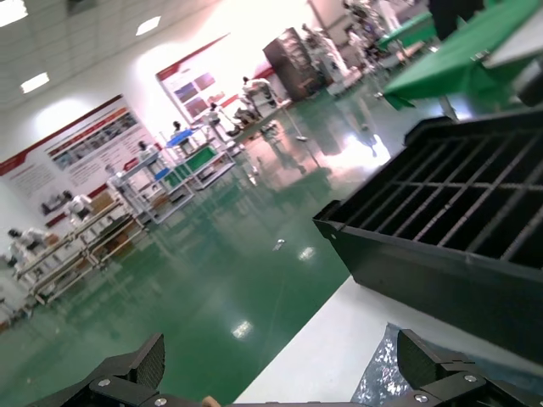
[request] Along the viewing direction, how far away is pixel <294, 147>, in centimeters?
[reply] 528.2 centimeters
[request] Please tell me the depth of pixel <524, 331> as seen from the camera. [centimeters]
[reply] 33.9 centimeters
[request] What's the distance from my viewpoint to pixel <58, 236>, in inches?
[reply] 232.6 inches
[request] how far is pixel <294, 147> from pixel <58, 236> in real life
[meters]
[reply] 4.483 meters
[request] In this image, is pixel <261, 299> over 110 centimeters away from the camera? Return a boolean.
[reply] True
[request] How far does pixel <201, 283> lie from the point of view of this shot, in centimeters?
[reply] 309.5 centimeters
